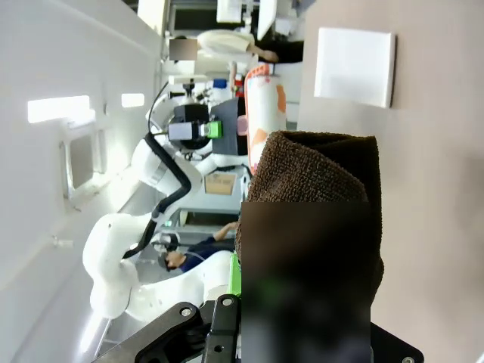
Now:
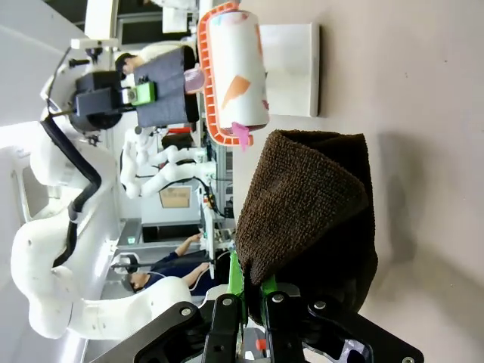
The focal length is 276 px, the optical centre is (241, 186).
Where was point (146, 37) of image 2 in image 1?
[199, 24]
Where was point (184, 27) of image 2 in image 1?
[239, 18]
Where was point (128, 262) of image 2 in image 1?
[168, 241]
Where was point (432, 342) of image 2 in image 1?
[473, 279]
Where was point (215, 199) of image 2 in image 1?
hidden
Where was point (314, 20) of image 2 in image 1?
[391, 30]
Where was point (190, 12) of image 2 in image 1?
[244, 3]
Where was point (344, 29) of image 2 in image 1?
[416, 42]
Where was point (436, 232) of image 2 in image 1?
[477, 192]
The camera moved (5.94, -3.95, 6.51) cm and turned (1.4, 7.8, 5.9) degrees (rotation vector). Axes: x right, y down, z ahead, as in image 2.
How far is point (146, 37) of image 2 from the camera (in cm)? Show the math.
In image 1: (199, 24)
Lens distortion: too large to triangulate
Depth: about 496.6 cm
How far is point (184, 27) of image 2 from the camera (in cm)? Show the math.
In image 1: (239, 18)
Lens distortion: too large to triangulate
Depth: about 424.9 cm
